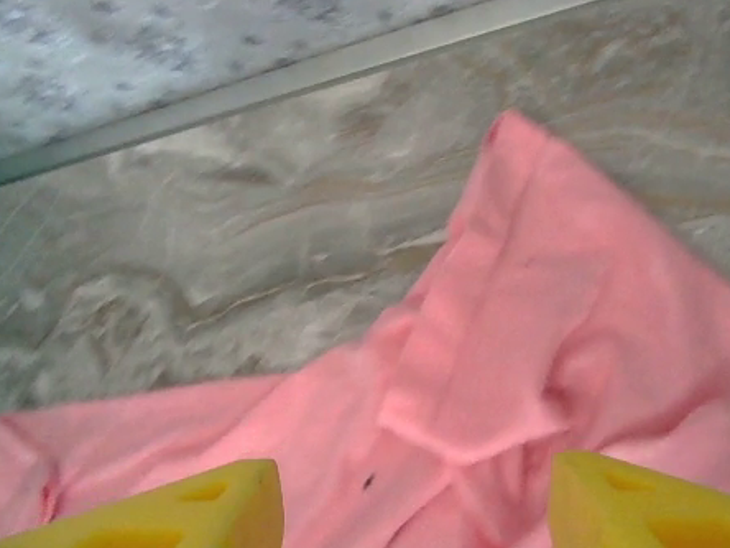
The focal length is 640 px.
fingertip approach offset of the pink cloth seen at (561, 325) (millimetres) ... 161
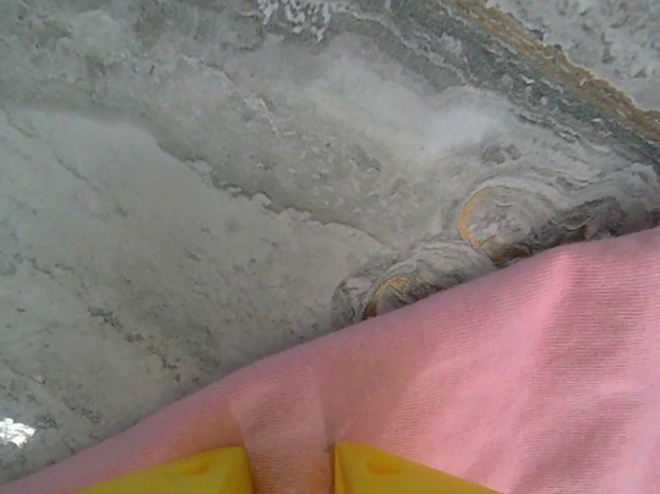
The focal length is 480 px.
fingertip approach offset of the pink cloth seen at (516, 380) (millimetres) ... 7
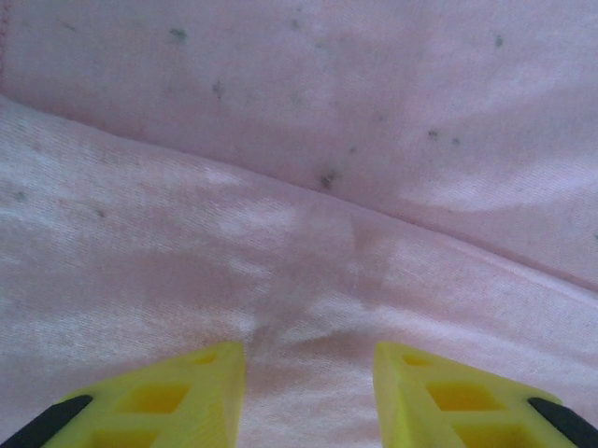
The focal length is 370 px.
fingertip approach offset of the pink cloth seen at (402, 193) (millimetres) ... 23
